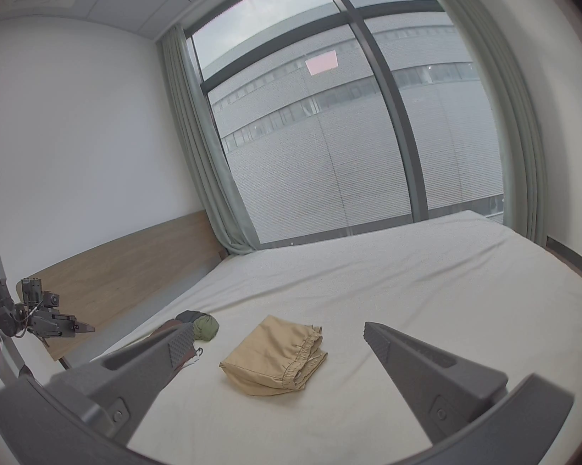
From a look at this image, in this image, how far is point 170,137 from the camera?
130.8 centimetres

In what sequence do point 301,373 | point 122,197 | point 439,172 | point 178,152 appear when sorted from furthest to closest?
point 178,152 → point 439,172 → point 122,197 → point 301,373

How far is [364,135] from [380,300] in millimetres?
1141

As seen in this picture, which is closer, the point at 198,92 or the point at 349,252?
the point at 349,252

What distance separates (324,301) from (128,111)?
6.025 ft

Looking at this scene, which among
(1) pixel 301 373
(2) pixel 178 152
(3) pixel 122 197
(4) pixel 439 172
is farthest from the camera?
(2) pixel 178 152

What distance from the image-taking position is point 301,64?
1.124 m

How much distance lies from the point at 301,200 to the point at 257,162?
1.591 feet

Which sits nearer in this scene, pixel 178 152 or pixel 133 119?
pixel 133 119

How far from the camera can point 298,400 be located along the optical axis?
1.055 feet

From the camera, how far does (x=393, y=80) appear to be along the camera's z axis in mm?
907

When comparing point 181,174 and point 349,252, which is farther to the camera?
point 181,174

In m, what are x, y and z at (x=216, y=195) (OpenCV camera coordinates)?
(-0.609, -0.303, 1.421)

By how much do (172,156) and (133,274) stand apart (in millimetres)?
1025

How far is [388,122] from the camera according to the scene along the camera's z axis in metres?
1.120

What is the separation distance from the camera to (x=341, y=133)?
1.231 meters

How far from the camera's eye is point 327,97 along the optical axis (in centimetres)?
117.4

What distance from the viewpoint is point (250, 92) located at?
1280 mm

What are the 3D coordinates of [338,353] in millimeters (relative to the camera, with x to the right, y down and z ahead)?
(130, 315, 424)

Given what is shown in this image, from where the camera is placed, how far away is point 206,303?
2.789ft

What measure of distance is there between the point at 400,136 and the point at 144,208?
1.806 meters

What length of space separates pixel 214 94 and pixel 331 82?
3.395 ft

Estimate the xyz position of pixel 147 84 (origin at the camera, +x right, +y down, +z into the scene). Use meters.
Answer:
(-1.285, -1.360, 1.089)
